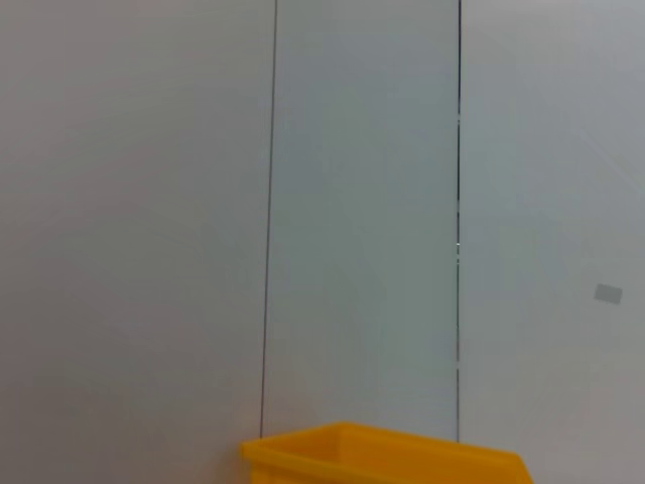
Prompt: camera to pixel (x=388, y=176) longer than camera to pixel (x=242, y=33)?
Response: Yes

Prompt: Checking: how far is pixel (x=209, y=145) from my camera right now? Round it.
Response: Roughly 21 inches

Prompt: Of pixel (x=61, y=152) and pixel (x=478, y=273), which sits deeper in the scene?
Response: Pixel (x=478, y=273)

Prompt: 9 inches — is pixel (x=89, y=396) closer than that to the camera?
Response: No

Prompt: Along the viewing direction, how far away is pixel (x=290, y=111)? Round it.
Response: Roughly 25 inches

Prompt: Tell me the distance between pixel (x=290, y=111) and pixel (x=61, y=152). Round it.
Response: Roughly 10 inches

